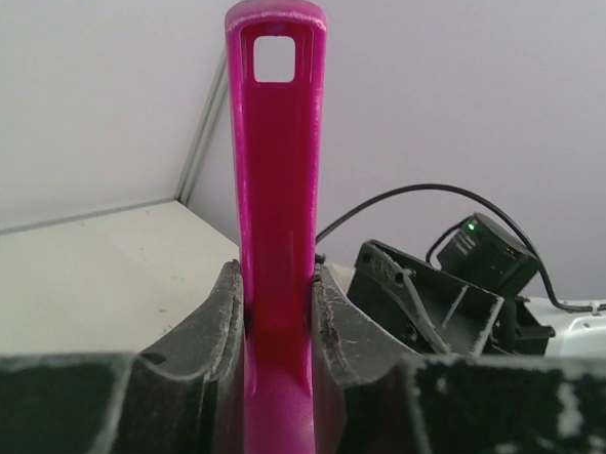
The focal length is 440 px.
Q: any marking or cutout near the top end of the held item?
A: Yes, there's a squarish hole with rounded corners near the top.
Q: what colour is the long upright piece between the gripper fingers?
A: It's a bright magenta pink.
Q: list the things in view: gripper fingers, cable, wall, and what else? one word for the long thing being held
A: Utensil
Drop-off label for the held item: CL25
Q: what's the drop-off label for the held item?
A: It's CL25.
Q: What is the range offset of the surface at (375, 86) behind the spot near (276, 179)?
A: about 27.3 inches
